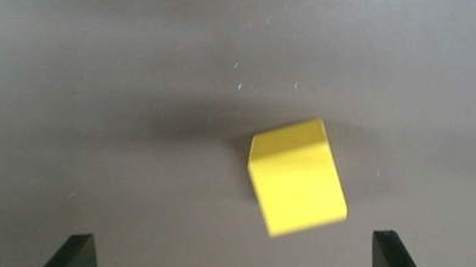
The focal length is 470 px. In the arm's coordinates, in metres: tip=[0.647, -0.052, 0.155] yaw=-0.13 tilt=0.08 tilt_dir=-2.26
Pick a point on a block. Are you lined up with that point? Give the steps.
Block: pixel (293, 173)
Going straight down, the gripper lands at: (258, 114)
Offset right in the image ≈ 0.023 m
Offset up in the image ≈ -0.022 m
Image right, in the arm's axes = (cos(yaw), sin(yaw)) = (cos(-0.13), sin(-0.13)) = (0.992, -0.130)
Image up, in the arm's axes = (-sin(yaw), cos(yaw)) = (0.130, 0.992)
Move = offset right × image right + offset up × image up = 0.023 × (0.992, -0.130) + (-0.022) × (0.130, 0.992) = (0.020, -0.025) m
Goal = tip + move = (0.647, -0.052) + (0.020, -0.025) = (0.667, -0.077) m
Length of the move = √(0.020² + (-0.025)²) = 0.032 m
Lined up (within 0.02 m)? 0.032 ≥ 0.02, so no
